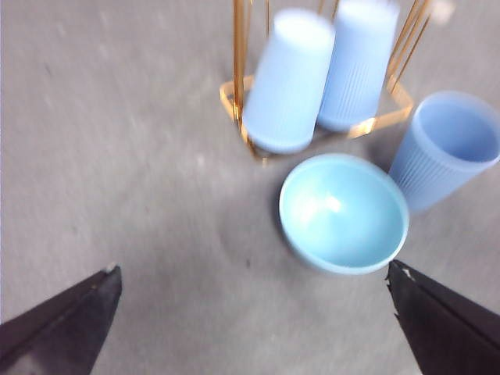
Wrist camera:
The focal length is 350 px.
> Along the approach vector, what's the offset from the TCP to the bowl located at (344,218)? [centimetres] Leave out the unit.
24.3
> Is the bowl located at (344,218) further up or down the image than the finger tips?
up
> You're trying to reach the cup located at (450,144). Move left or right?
right
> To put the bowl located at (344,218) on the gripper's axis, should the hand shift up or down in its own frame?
down
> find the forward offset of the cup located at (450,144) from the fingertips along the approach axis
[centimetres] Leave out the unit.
26.3
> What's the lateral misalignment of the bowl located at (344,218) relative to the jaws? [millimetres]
95 to the right
